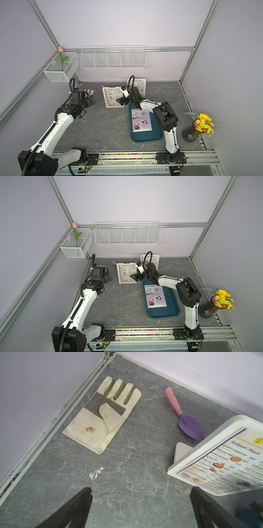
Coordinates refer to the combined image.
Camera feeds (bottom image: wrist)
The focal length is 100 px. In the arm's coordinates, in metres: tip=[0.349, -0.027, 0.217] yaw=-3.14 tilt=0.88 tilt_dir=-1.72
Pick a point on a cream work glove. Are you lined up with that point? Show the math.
Cream work glove: pixel (102, 414)
Where the gripper would land if lowered vertically: (125, 485)
Gap right in the image ≈ -0.084 m
Gap up in the image ≈ 0.194 m
Image right, in the arm's axes = (cos(yaw), sin(yaw)) = (cos(-3.14), sin(-3.14)) = (-1.000, -0.002)
Image up, in the arm's axes = (-sin(yaw), cos(yaw)) = (0.002, -1.000)
Move = gap right × image right + gap up × image up = -0.084 × (-1.000, -0.002) + 0.194 × (0.002, -1.000) = (0.084, -0.194) m
Goal = tip + move = (0.349, -0.027) + (0.084, -0.194) = (0.433, -0.221) m
Length of the move = √(0.084² + (-0.194)²) = 0.211 m
Lined up (within 0.02 m)? 0.211 ≥ 0.02, so no
